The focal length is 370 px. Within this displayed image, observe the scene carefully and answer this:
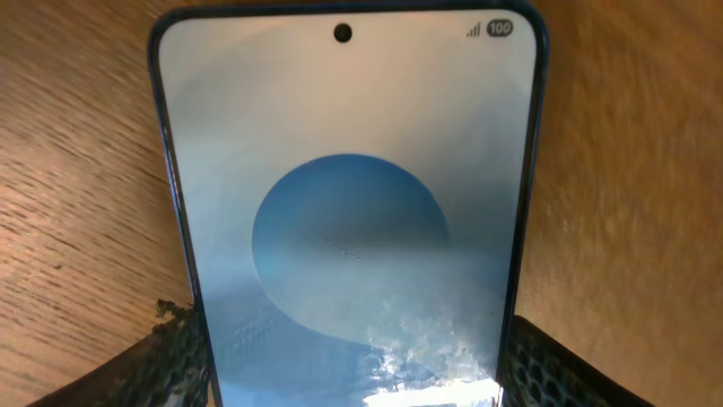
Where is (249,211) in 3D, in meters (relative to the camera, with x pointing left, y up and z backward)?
(0.024, -0.002, -0.079)

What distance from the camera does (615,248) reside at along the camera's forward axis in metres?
0.10

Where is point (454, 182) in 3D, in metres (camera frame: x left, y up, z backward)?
(-0.020, 0.005, -0.078)

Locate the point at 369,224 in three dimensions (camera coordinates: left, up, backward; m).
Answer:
(-0.002, -0.004, -0.081)

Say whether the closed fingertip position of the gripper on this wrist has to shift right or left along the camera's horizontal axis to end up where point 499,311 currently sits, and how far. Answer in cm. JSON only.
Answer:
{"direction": "right", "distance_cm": 3.4}

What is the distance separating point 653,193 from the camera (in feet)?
0.30

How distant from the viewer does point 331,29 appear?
6.9cm

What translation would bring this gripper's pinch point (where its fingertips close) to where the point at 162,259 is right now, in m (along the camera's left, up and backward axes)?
(0.052, 0.019, -0.001)

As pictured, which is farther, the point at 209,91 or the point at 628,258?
the point at 628,258

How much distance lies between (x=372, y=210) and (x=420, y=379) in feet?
0.15

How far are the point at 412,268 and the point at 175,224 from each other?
6.1 centimetres

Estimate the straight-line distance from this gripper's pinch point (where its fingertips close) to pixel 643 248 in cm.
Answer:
7.9

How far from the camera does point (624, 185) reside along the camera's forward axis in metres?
0.09

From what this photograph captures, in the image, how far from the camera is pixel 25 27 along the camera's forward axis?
0.260ft

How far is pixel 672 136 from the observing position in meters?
0.09

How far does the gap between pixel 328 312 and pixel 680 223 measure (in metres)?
0.09

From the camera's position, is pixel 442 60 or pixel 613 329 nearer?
pixel 442 60

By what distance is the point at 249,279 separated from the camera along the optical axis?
0.08 metres

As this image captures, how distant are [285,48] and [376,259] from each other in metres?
0.05

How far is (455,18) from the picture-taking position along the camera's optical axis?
69 mm

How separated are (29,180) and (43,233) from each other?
1.4 centimetres

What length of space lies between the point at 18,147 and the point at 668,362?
185 millimetres

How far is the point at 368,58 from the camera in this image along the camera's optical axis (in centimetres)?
7.0
